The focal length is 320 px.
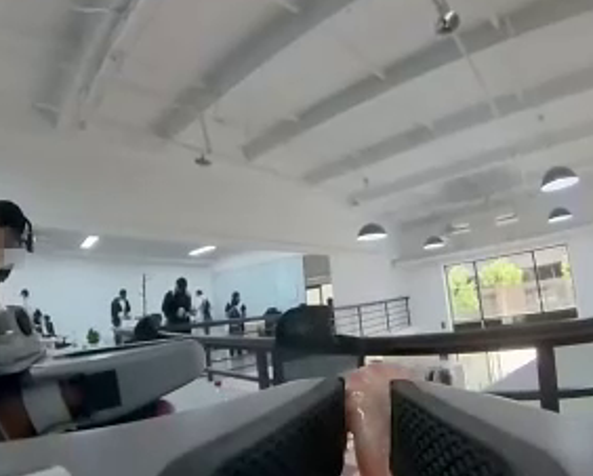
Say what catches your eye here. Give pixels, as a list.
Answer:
- pale pink shrimp (371, 443)

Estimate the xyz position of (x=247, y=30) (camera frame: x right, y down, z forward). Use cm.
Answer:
(-54.7, -197.3, 276.4)

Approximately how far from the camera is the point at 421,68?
317.9 cm

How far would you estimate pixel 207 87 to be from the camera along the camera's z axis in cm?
354.4

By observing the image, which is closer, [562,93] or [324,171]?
[562,93]

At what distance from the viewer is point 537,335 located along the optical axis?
77.2 cm

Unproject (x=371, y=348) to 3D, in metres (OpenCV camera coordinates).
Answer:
(0.276, 0.429, 1.166)

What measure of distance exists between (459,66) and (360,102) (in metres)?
1.327

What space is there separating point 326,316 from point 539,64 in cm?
418.6

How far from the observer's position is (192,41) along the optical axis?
2847 mm

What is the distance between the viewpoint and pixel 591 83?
2.843m

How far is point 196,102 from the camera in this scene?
3.712 m

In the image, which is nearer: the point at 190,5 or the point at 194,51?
the point at 190,5

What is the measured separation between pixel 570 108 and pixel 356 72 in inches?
136.93

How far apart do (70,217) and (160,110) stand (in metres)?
1.755

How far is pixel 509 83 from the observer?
3.339 metres

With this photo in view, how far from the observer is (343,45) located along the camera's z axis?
298.9 centimetres
